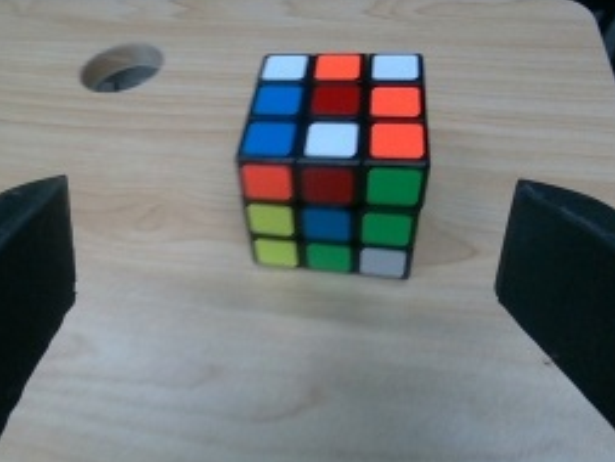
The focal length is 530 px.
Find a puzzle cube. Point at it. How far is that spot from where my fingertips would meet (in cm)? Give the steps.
Where the fingertips would meet: at (274, 212), depth ≈ 11.2 cm
Puzzle cube: at (334, 144), depth ≈ 15.5 cm
Ahead = object depth - fingertip depth = 15.5 - 11.2 = 4.3 cm
Right of the fingertips ≈ 2.1 cm
Down from the fingertips ≈ -1.7 cm
Straight-line distance = √(ahead² + right² + down²) = √(4.3² + 2.1² + (-1.7)²) = 5.1 cm
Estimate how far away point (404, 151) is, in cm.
14.9
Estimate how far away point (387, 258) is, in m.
0.176
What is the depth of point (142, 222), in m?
0.221
